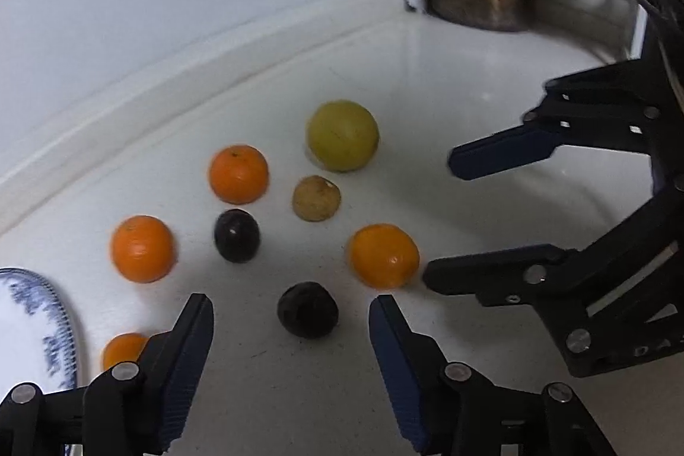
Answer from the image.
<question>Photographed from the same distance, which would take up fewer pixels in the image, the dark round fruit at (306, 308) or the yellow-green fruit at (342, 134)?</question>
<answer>the dark round fruit</answer>
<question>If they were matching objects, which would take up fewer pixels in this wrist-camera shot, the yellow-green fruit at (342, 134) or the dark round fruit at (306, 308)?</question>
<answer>the yellow-green fruit</answer>
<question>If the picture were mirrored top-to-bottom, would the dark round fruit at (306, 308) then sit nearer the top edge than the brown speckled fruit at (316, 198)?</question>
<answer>yes</answer>
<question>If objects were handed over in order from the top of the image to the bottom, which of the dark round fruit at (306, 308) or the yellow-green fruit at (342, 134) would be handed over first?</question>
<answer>the yellow-green fruit</answer>
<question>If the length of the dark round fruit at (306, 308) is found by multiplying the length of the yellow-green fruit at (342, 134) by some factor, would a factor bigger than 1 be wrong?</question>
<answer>yes</answer>
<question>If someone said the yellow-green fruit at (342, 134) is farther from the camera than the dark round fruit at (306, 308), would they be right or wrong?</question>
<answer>right</answer>
